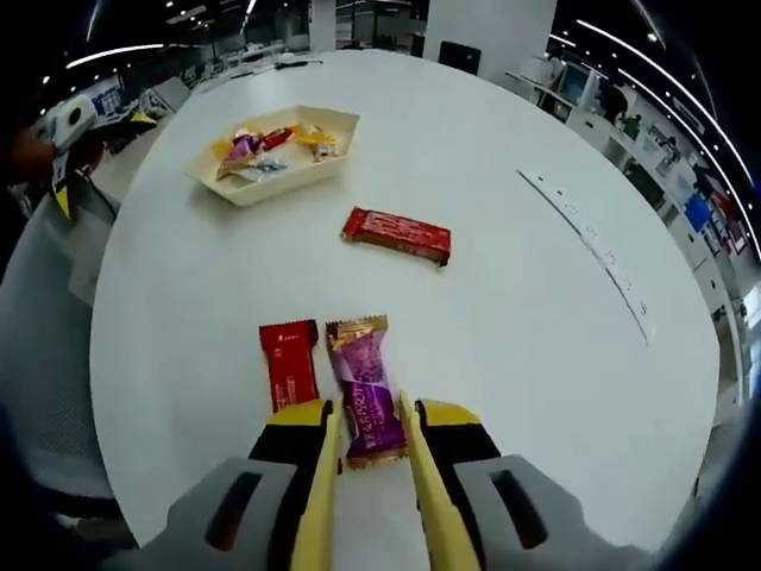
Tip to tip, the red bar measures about 8.6 cm.
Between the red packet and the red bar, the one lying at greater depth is the red bar.
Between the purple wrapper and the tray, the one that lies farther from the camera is the tray.
